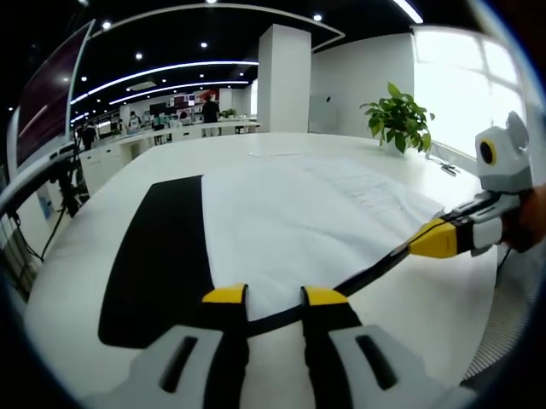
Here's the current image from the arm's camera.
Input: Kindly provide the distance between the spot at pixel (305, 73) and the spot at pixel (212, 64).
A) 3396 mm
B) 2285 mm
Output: A) 3396 mm
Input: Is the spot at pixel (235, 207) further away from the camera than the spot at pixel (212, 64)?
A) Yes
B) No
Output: B) No
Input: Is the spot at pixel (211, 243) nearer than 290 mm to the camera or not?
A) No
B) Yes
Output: B) Yes
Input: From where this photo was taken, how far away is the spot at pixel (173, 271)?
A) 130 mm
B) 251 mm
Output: A) 130 mm
